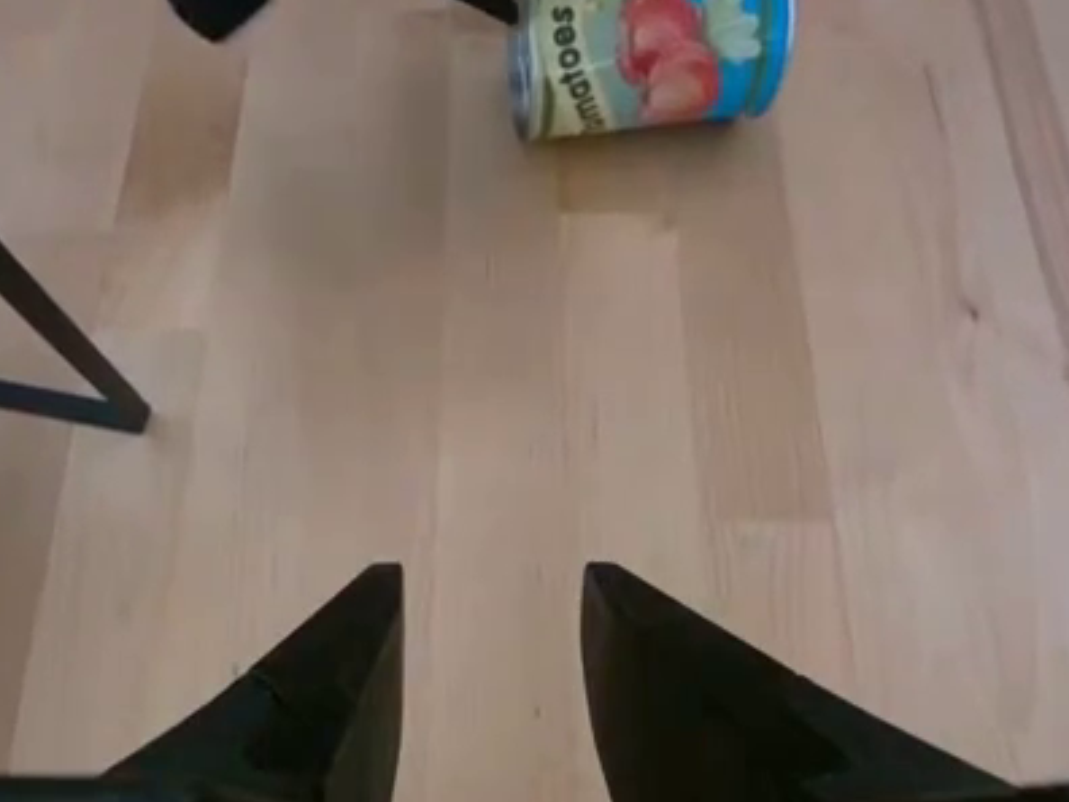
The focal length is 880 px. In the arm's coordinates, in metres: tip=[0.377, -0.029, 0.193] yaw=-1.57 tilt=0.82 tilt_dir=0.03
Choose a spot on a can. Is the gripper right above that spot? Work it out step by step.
Can: pixel (654, 33)
Spot straight below the gripper: (459, 775)
Gap right in the image ≈ 0.076 m
Gap up in the image ≈ 0.246 m
Image right, in the arm's axes = (cos(yaw), sin(yaw)) = (cos(-1.57), sin(-1.57)) = (0.001, -1.000)
Image up, in the arm's axes = (-sin(yaw), cos(yaw)) = (1.000, 0.001)
Move = gap right · image right + gap up · image up = 0.076 · (0.001, -1.000) + 0.246 · (1.000, 0.001) = (0.246, -0.076) m
New position = tip + move = (0.377, -0.029) + (0.246, -0.076) = (0.623, -0.105) m
Length of the move = √(0.246² + (-0.076)²) = 0.257 m
Lined up (within 0.02 m)? 0.257 ≥ 0.02, so no
